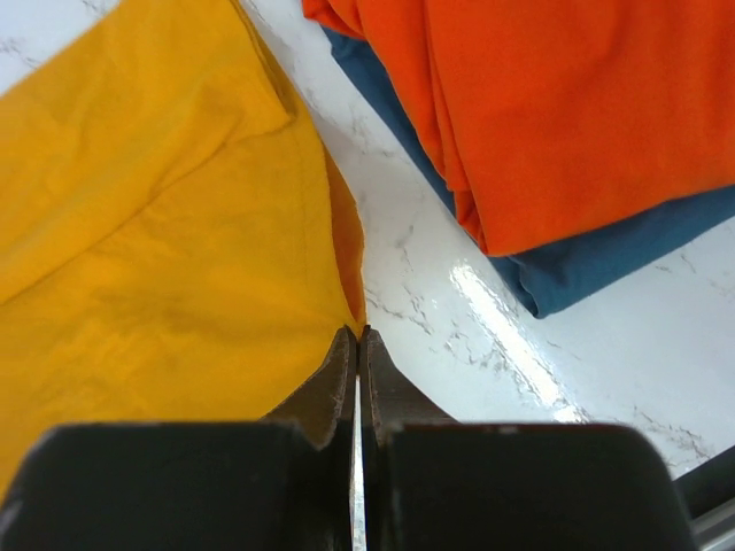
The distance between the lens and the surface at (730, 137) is 19.2 cm.
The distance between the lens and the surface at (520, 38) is 19.3 cm.
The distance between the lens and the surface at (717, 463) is 25.2 cm.
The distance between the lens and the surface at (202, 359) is 27.2 cm.
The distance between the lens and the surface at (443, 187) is 25.8 cm.
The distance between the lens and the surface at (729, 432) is 25.0 cm.
